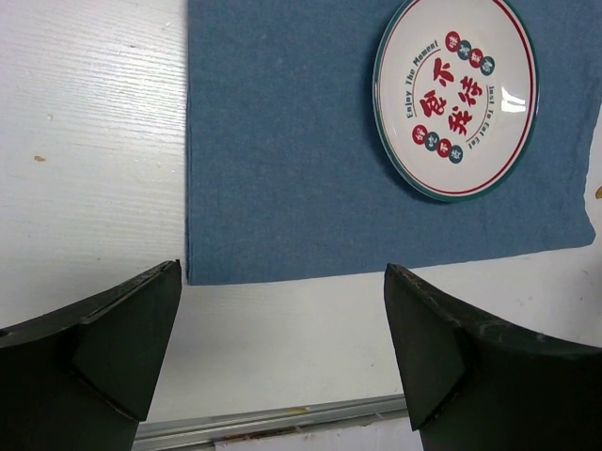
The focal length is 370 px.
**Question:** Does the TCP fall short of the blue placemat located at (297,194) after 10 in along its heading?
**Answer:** no

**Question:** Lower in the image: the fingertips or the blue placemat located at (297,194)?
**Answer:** the fingertips

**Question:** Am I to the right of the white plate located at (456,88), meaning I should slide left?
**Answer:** no

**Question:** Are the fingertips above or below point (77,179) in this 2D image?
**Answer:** below

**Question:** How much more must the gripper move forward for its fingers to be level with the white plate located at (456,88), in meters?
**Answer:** 0.253 m

